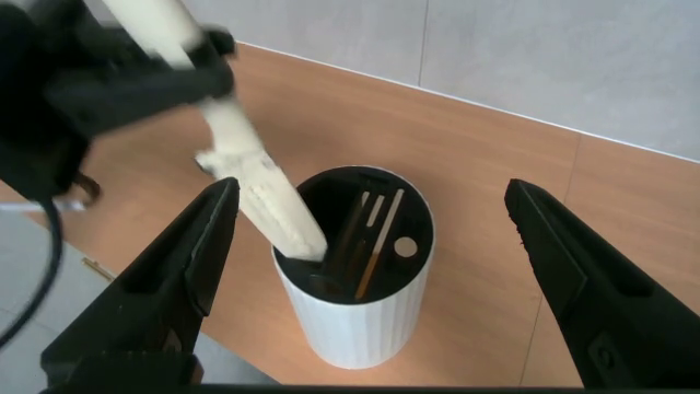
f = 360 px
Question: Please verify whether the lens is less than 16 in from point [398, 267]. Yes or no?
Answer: Yes

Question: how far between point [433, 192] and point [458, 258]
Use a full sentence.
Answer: As the crow flies, point [433, 192] to point [458, 258] is 5.1 in.

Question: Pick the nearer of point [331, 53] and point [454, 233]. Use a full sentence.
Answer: Of point [331, 53] and point [454, 233], the shallower in depth is point [454, 233].

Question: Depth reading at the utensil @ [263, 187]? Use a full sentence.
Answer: The camera is separated from the utensil @ [263, 187] by 10.3 in.

